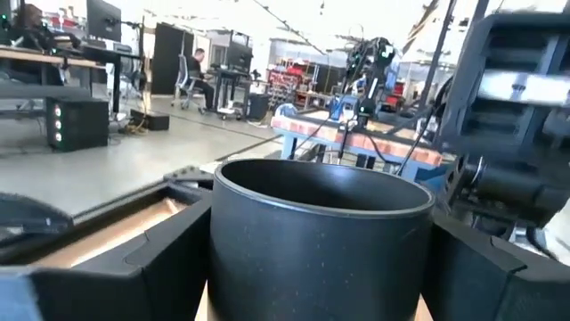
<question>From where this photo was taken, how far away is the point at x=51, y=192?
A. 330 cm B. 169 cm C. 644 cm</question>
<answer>B.</answer>
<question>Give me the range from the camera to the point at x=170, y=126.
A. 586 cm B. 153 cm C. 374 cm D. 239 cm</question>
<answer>C.</answer>
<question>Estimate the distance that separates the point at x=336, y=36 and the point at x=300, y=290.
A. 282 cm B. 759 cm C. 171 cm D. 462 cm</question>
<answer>D.</answer>
